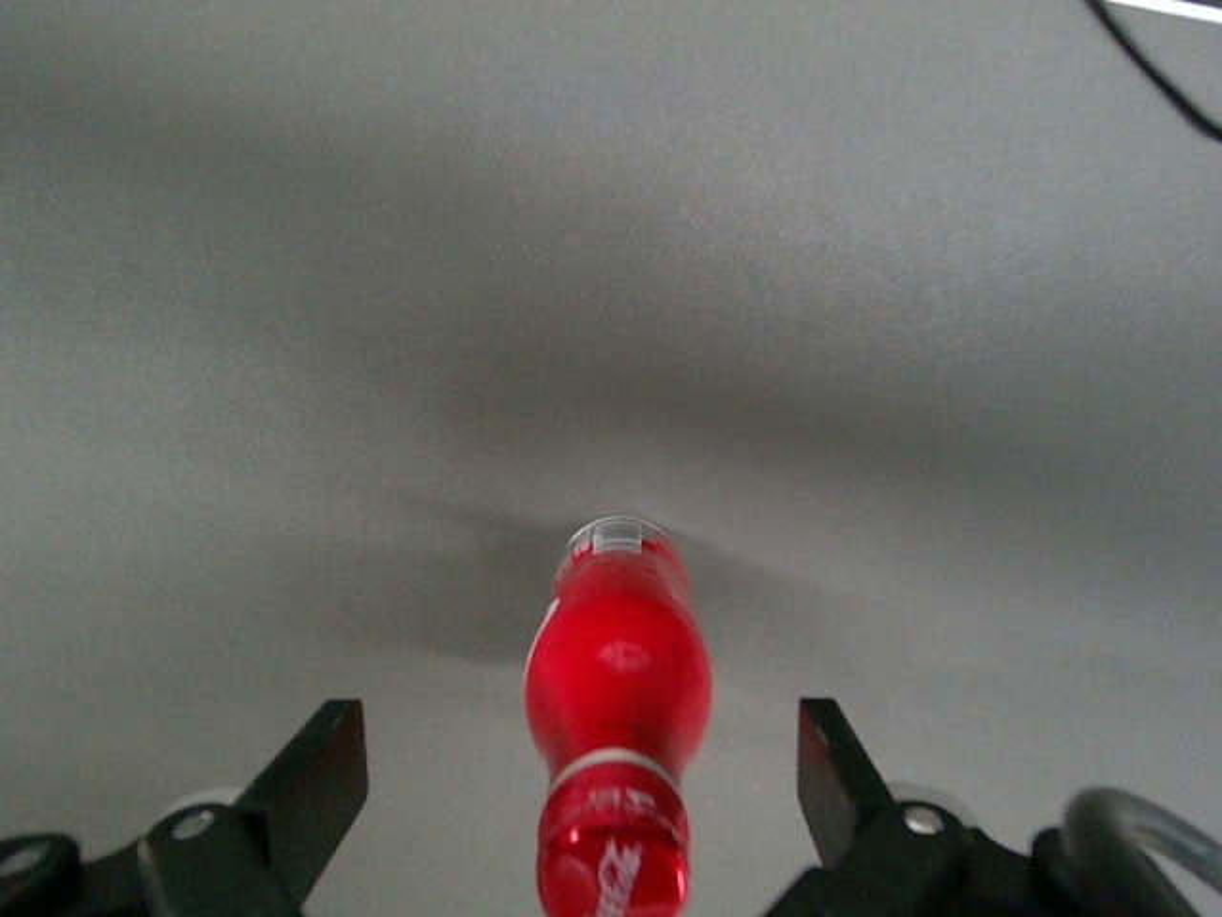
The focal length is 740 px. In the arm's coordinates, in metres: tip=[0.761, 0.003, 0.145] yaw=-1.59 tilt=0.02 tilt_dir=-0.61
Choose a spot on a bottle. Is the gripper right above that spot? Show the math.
Bottle: pixel (617, 667)
Spot straight below the gripper: (575, 692)
Error right in the picture ≈ 0.010 m
Error up in the picture ≈ 0.004 m
Picture right, in the arm's axes = (cos(yaw), sin(yaw)) = (cos(-1.59), sin(-1.59)) = (-0.019, -1.000)
Picture up, in the arm's axes = (-sin(yaw), cos(yaw)) = (1.000, -0.019)
Move = error right * picture right + error up * picture up = 0.010 * (-0.019, -1.000) + 0.004 * (1.000, -0.019) = (0.004, -0.010) m
Target = tip + move = (0.761, 0.003) + (0.004, -0.010) = (0.765, -0.007) m
Length of the move = sqrt(0.004^2 + (-0.010)^2) = 0.011 m
Lined up (within 0.02 m)? 0.011 < 0.02, so yes
